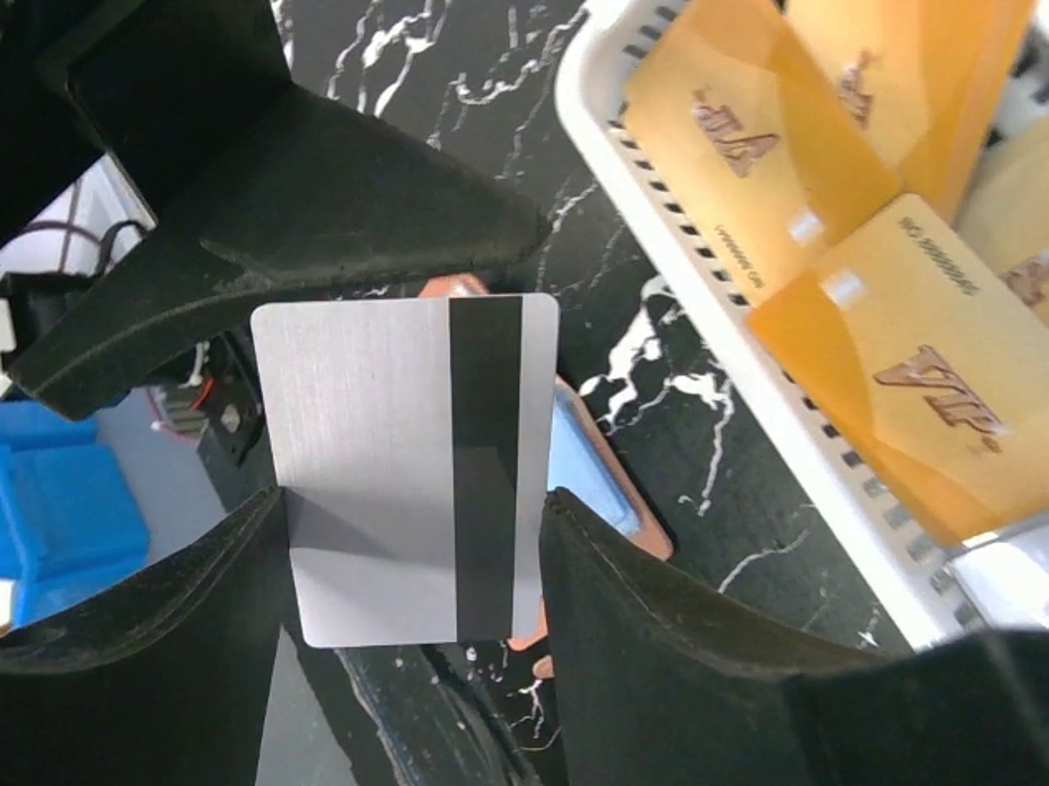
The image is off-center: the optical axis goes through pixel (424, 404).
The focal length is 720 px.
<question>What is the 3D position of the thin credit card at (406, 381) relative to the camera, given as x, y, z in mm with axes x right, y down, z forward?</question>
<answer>(-3, -4, 132)</answer>
